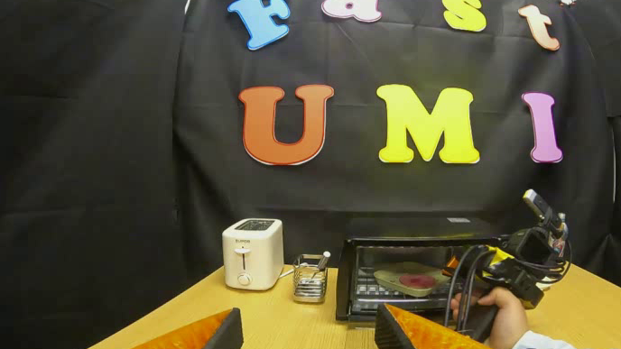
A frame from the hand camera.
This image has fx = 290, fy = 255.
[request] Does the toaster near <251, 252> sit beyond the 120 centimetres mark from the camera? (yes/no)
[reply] No
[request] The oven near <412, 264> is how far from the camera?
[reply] The oven near <412, 264> sits about 58.2 centimetres away.
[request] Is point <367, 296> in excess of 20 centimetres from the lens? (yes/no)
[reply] Yes
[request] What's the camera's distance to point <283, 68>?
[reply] 87.9 centimetres or so.
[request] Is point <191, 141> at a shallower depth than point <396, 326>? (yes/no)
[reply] No
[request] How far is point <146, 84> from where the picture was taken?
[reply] 71.1 centimetres, roughly.
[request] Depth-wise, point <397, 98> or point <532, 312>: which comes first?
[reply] Pretty sure it's point <532, 312>.
